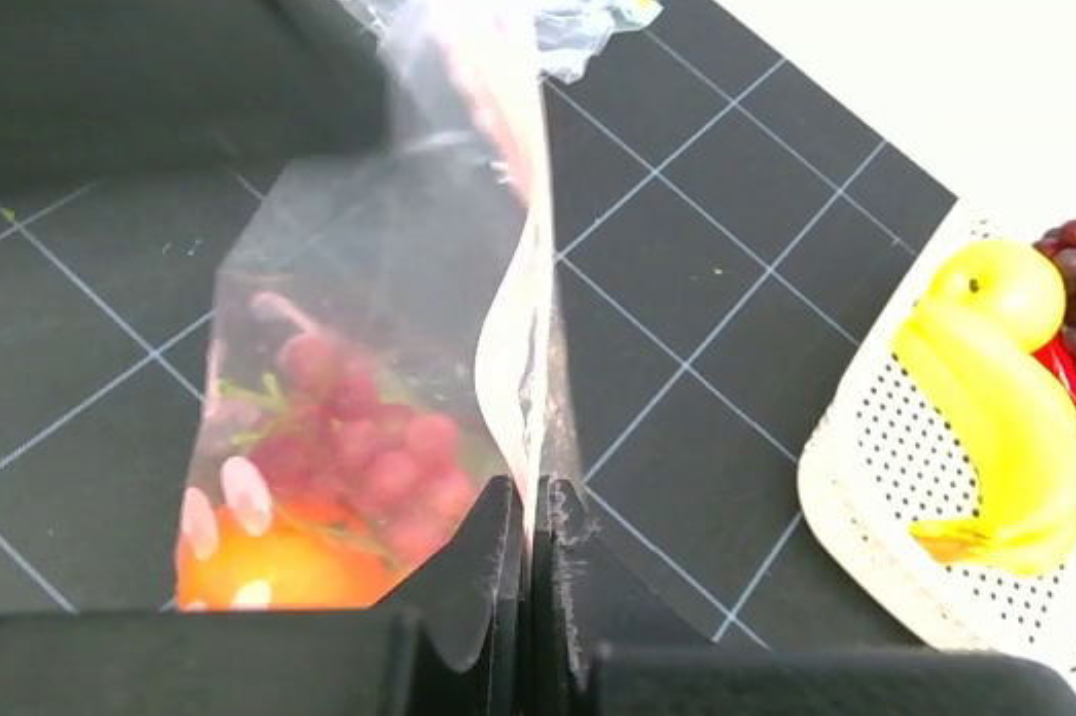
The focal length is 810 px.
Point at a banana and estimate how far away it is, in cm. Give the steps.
Pixel: (1015, 420)
Edges: (984, 314), (1007, 568)
Size in pixels = sqrt((1007 - 984)^2 + (568 - 314)^2) = 255 px
True size: about 15.4 cm
Distance from the camera = focal length * true size / size in pixels = 810 * 15.4 / 255 = 48.9 cm
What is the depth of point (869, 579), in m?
0.440
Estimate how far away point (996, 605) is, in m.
0.477
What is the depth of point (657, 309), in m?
0.510
